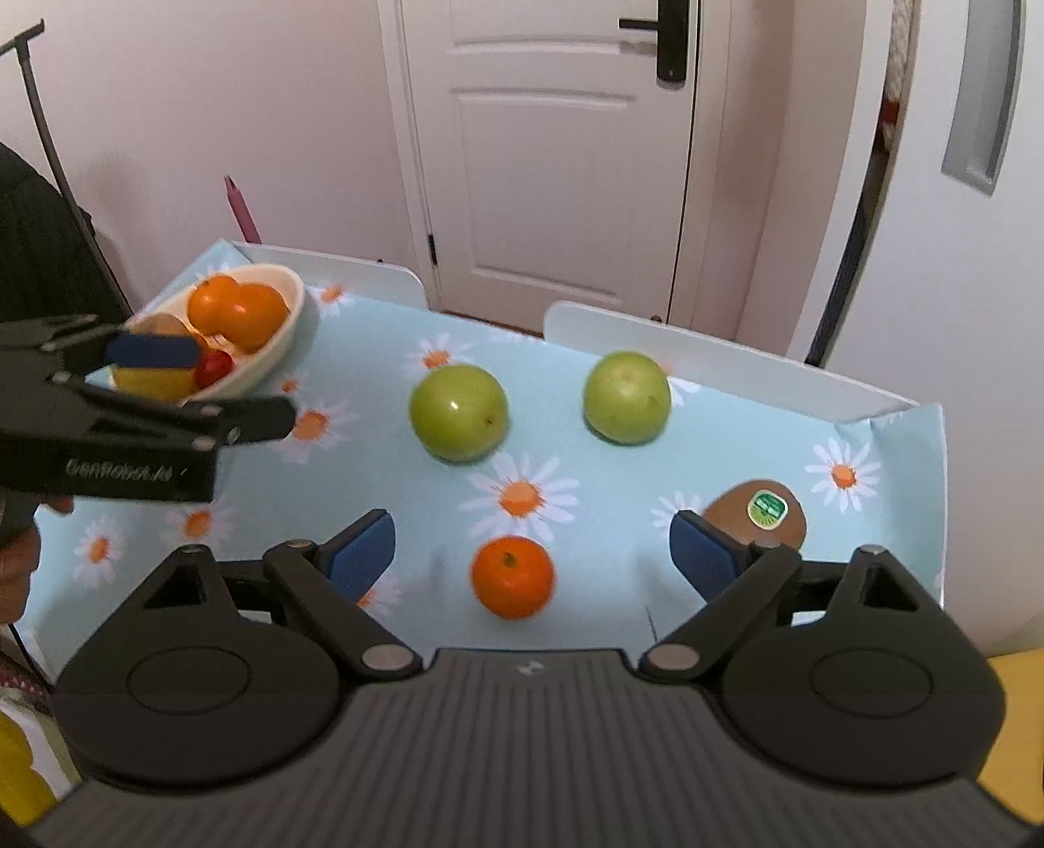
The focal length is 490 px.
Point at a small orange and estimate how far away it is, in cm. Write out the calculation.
Position in the image: (513, 572)
Endpoints: (470, 577), (554, 577)
Apparent size = 554 - 470 = 84 px
Real size ~ 3.8 cm
Depth = focal length * real size / apparent size = 490 * 3.8 / 84 = 22.2 cm
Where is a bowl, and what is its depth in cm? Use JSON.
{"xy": [255, 366], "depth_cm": 30.8}
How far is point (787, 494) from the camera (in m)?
0.216
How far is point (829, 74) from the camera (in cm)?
28.0
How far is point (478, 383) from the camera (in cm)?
26.3
